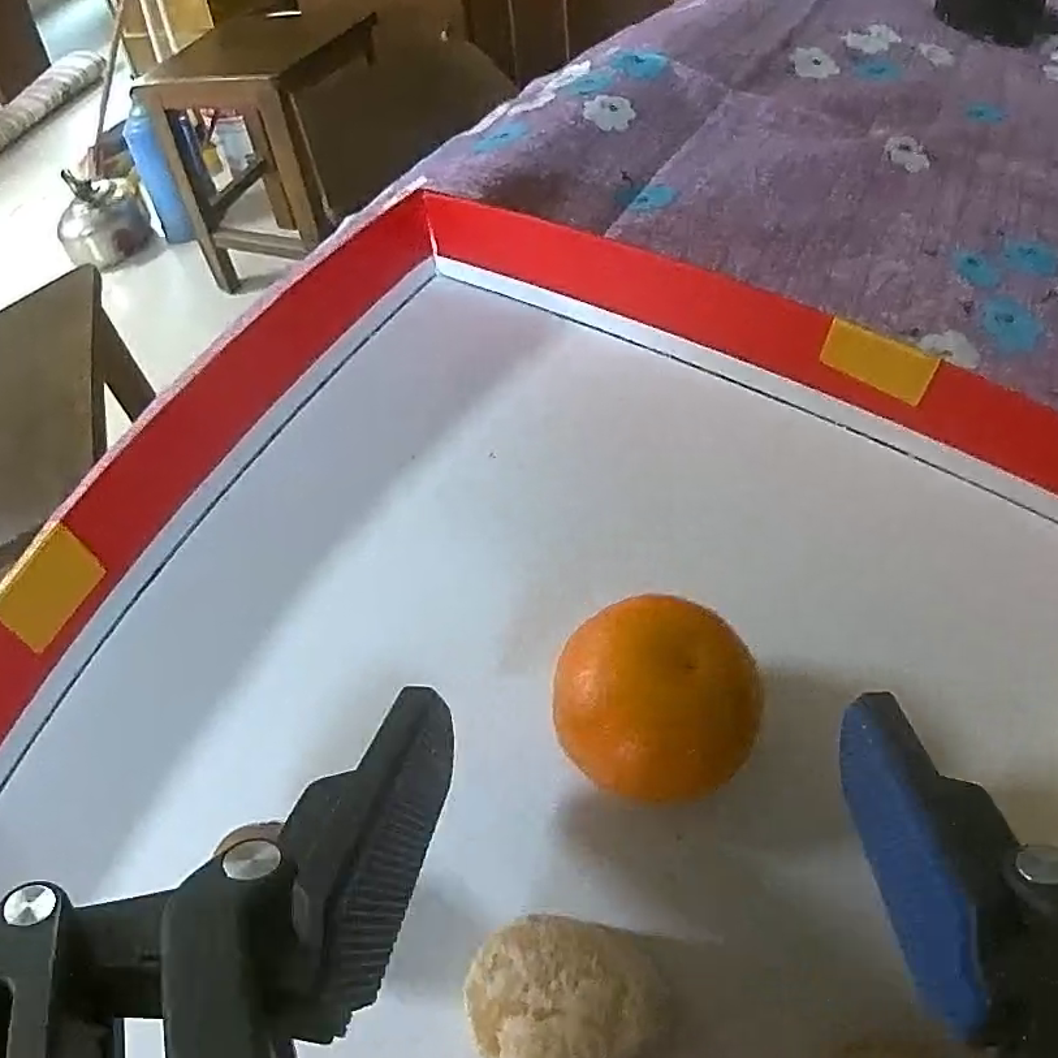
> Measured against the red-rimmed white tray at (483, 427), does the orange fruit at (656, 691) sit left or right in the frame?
right
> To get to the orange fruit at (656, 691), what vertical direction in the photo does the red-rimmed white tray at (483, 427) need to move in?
down
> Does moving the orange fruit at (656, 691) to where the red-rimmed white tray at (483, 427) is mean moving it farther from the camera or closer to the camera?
farther
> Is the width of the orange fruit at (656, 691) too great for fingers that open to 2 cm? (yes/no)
Yes.
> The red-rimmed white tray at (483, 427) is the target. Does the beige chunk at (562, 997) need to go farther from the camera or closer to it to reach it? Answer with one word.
farther
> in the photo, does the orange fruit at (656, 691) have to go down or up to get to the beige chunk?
down
